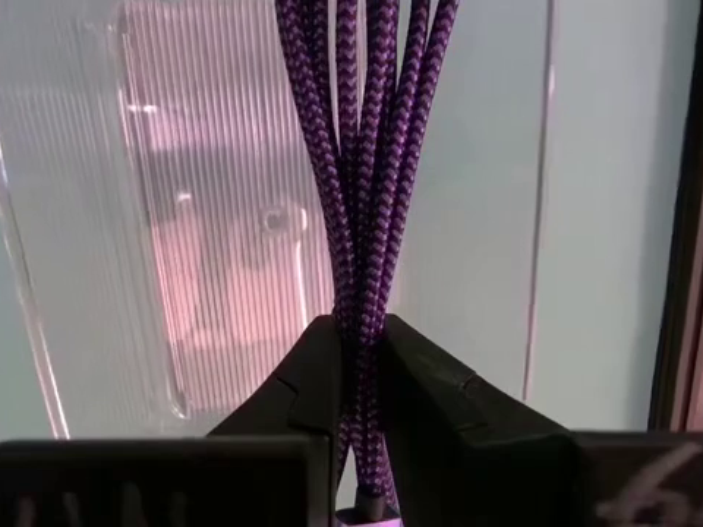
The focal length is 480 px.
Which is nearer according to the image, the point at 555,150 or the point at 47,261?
the point at 47,261

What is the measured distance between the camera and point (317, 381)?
72 mm

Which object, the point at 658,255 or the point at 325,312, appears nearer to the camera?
the point at 325,312

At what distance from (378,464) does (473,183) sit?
0.616 feet

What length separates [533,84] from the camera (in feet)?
0.82

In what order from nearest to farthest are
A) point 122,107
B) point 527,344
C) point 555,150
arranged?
point 122,107 → point 555,150 → point 527,344

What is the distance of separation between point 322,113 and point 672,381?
0.34 metres

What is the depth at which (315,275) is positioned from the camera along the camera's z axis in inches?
9.72

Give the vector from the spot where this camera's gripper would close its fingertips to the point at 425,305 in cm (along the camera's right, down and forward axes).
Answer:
(3.7, 0.6, 15.9)

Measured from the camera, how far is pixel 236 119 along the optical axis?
0.705 feet

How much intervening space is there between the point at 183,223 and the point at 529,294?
198 mm

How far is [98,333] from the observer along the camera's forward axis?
226 millimetres

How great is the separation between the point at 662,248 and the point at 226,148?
0.27 meters

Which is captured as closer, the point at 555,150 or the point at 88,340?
the point at 88,340

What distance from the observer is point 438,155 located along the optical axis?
24.6 cm

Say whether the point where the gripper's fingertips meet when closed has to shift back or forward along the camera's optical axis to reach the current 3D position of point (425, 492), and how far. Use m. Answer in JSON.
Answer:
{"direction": "back", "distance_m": 0.038}

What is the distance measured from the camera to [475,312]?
10.97 inches

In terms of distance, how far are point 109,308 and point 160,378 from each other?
0.04 metres

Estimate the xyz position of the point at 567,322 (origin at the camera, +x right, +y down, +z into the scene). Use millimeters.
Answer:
(131, 36, 298)

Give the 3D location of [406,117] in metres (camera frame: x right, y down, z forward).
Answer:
(0.010, -0.028, 0.092)

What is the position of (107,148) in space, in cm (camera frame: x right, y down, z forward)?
(-10.8, -5.1, 20.3)

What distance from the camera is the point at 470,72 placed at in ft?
0.78

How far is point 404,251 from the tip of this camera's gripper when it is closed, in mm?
150

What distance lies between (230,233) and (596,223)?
0.683 feet

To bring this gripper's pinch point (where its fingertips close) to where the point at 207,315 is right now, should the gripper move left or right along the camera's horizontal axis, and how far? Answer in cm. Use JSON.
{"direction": "left", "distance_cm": 7.7}

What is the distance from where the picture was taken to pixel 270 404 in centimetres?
6.5

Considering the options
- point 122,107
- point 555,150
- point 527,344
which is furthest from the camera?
point 527,344
